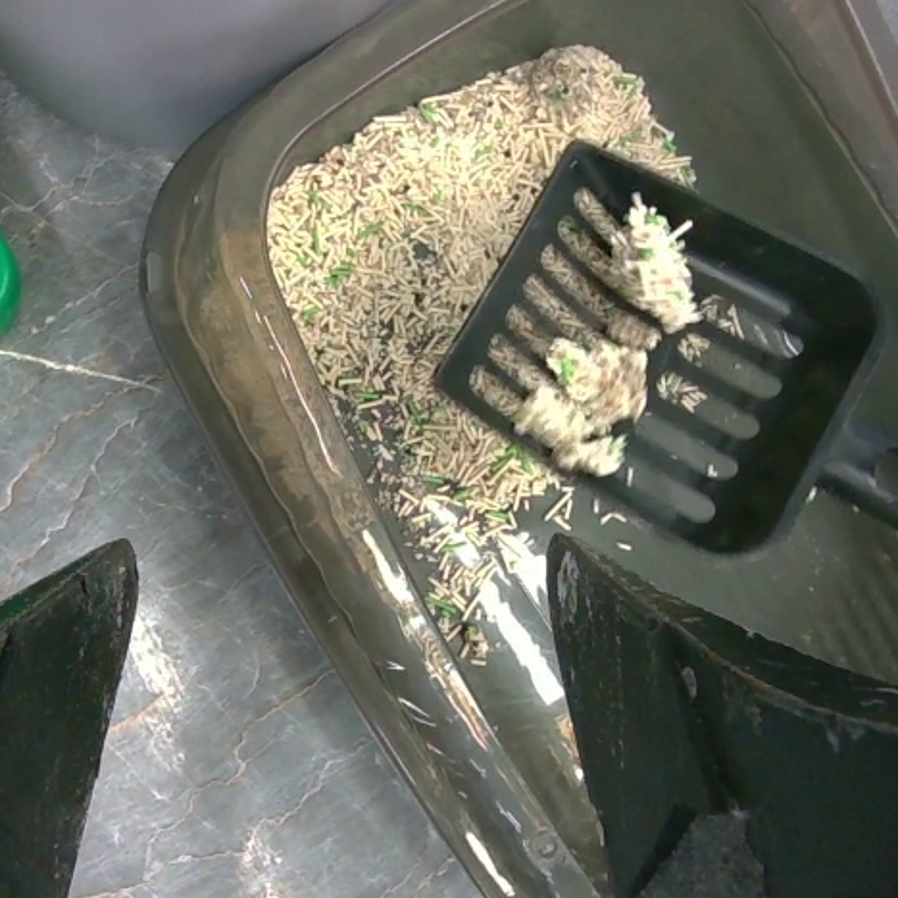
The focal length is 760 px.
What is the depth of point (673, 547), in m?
0.320
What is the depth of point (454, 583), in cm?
30.5
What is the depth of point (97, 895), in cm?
28.1
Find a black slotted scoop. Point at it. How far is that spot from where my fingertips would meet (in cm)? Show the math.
Where the fingertips would meet: at (338, 562), depth ≈ 14.9 cm
Black slotted scoop: at (747, 427), depth ≈ 24.1 cm
Forward = object depth − fingertip depth = 24.1 − 14.9 = 9.2 cm
Right of the fingertips ≈ 13.0 cm
Down from the fingertips ≈ -3.1 cm
Straight-line distance = √(forward² + right² + down²) = √(9.2² + 13.0² + (-3.1)²) = 16.2 cm
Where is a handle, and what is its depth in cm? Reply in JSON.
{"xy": [841, 479], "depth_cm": 22.9}
